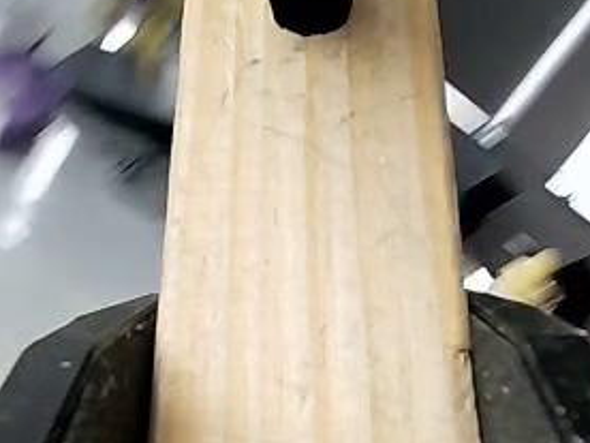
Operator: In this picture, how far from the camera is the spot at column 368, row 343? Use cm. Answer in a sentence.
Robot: Looking through the camera, the spot at column 368, row 343 is about 8.2 cm away.
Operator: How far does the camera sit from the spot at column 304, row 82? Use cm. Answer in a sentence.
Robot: The depth at the spot at column 304, row 82 is 9.9 cm.
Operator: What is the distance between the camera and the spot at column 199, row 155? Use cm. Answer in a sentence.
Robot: From the lens, the spot at column 199, row 155 is about 9.7 cm away.
